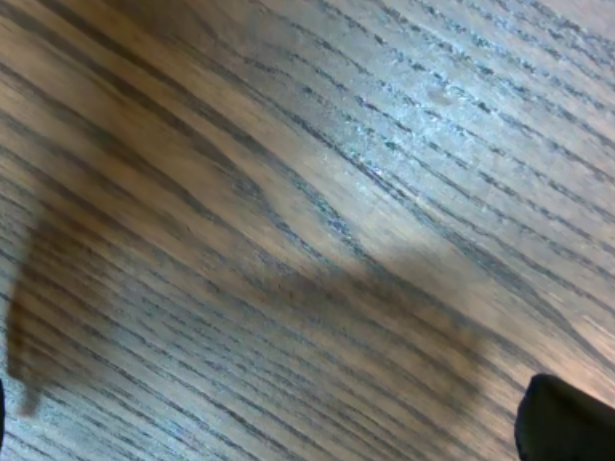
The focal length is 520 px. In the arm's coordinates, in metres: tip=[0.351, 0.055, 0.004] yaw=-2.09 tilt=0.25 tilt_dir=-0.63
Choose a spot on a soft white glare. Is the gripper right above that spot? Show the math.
Soft white glare: at (430, 108)
Going straight down, the gripper lands at: (235, 381)
Error right in the picture ≈ 0.033 m
Error up in the picture ≈ 0.053 m
Picture right, in the arm's axes = (cos(yaw), sin(yaw)) = (cos(-2.09), sin(-2.09)) = (-0.496, -0.868)
Picture up, in the arm's axes = (-sin(yaw), cos(yaw)) = (0.868, -0.496)
Move = error right * picture right + error up * picture up = 0.033 * (-0.496, -0.868) + 0.053 * (0.868, -0.496) = (0.030, -0.055) m
New position = tip + move = (0.351, 0.055) + (0.030, -0.055) = (0.381, 0.000) m
Length of the move = sqrt(0.030^2 + (-0.055)^2) = 0.063 m
Lined up (within 0.02 m)? 0.063 >= 0.02, so no
